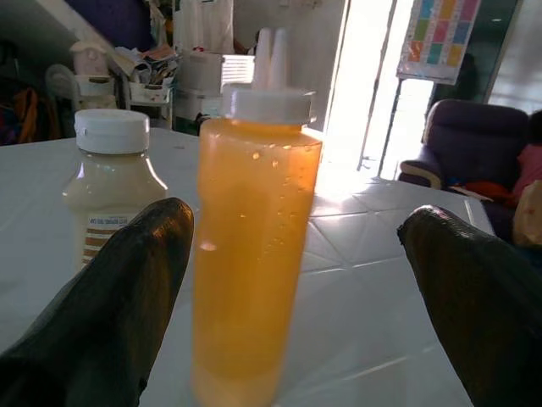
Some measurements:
By my estimate, the spot at (268, 268) is 6.0 in from the camera.
Along the optical axis, the spot at (265, 381) lies beyond the spot at (283, 98) by 1.7 in.
The depth at the spot at (141, 140) is 7.5 in.
From where the picture was taken, the spot at (329, 346) is about 9.1 in away.
The distance from the camera to the spot at (279, 256) is 6.0 in.
